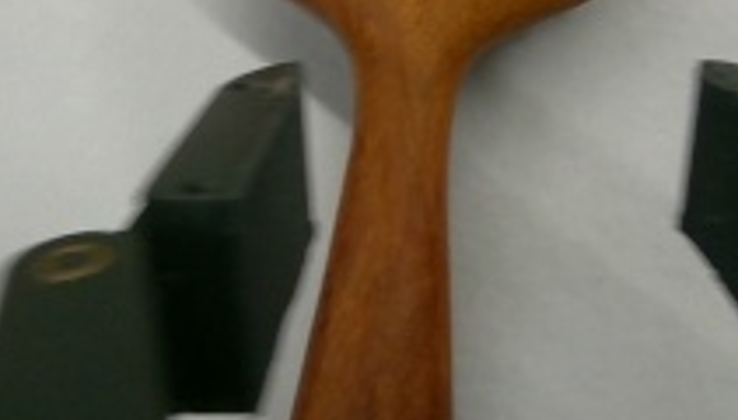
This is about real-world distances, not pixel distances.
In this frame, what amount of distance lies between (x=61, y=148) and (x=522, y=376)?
0.343 feet

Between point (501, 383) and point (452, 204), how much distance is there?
0.116ft

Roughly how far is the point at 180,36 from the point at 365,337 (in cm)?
9.3

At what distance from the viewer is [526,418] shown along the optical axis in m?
0.143

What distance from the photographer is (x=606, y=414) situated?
0.142 metres

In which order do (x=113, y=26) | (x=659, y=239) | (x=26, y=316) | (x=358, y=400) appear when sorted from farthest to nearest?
1. (x=113, y=26)
2. (x=659, y=239)
3. (x=358, y=400)
4. (x=26, y=316)

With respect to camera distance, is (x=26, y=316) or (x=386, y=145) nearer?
(x=26, y=316)

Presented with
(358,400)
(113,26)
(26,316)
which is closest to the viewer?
(26,316)

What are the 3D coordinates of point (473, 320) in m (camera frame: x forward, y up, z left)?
(0.148, -0.021, -0.021)

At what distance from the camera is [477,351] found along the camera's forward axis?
14.7cm

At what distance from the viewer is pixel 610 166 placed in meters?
0.151

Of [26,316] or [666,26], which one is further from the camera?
[666,26]

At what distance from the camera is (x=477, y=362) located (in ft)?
0.480

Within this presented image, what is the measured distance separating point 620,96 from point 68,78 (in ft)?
0.385

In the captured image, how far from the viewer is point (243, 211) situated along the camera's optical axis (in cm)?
7.4

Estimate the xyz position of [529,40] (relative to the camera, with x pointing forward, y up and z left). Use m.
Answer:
(0.158, 0.036, -0.035)

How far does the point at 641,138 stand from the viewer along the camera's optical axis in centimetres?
15.1

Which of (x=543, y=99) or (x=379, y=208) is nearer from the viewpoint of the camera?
(x=379, y=208)

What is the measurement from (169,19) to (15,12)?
3.4 centimetres

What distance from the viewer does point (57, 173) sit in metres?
0.163

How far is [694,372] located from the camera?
14.1cm

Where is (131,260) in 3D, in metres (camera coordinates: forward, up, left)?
(0.072, -0.004, 0.021)
